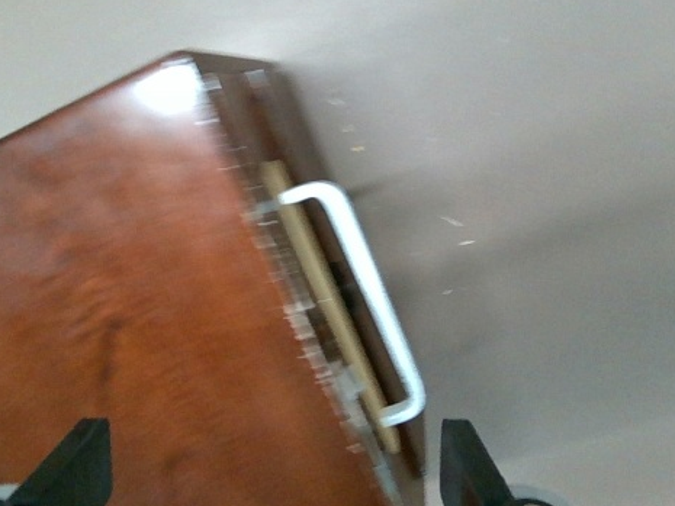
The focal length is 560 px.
**The white handle sits on which side of the fingers, left or right?**
Going by the photo, right.

**Would moving the gripper 0.3m in its pointing direction leave it still before the white handle? (yes/no)**
No

**Up or down from the gripper's aim in the wrist cam: how far to the white handle? Roughly is fine.**
Nudge it 0.06m up.

